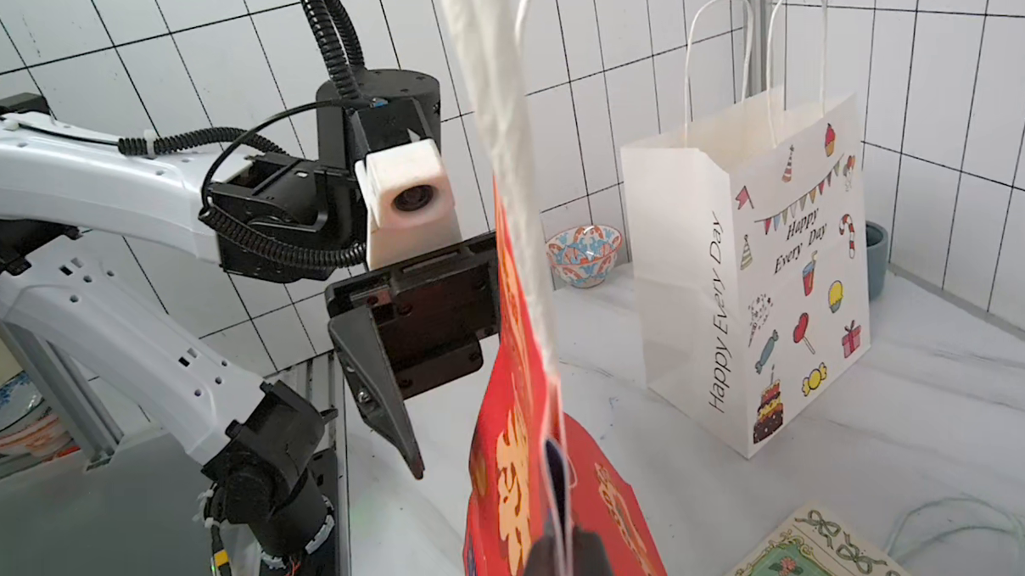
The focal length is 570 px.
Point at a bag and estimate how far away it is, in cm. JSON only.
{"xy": [742, 188], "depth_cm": 43.0}
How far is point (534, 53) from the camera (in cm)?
76.1
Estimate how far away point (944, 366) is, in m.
0.583
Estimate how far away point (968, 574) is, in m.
0.414
